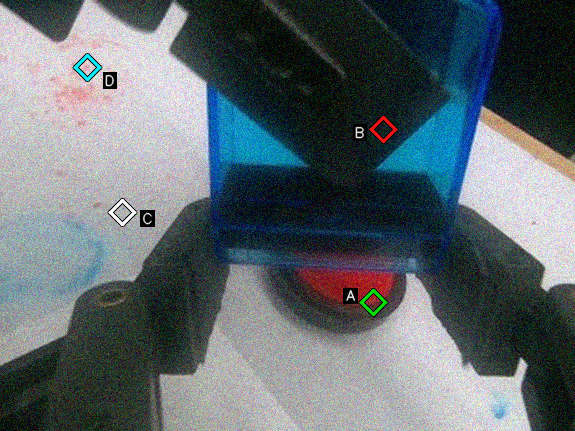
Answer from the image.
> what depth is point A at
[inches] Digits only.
7.0
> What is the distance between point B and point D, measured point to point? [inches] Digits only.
10.9
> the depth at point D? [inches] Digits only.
10.8
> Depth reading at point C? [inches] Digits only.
7.6
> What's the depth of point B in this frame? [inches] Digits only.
2.4
